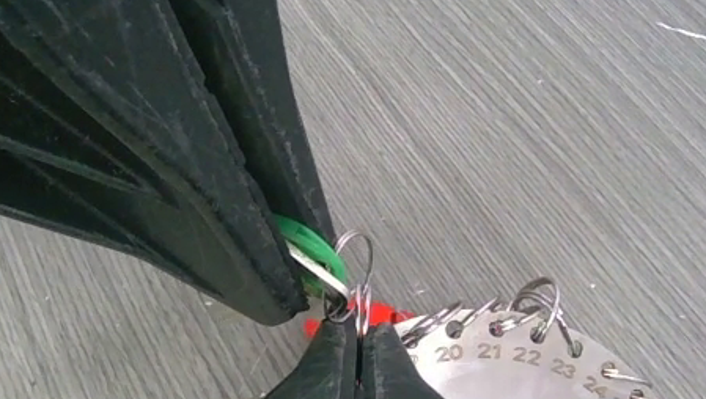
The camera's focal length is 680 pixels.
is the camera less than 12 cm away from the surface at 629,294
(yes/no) No.
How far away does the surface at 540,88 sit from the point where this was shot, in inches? 11.4 in.
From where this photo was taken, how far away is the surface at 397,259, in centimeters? 24.1 cm.
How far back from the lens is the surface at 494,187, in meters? 0.259 m.
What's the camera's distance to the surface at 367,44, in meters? 0.298 m.
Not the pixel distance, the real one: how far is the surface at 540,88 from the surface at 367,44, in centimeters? 7.6 cm.
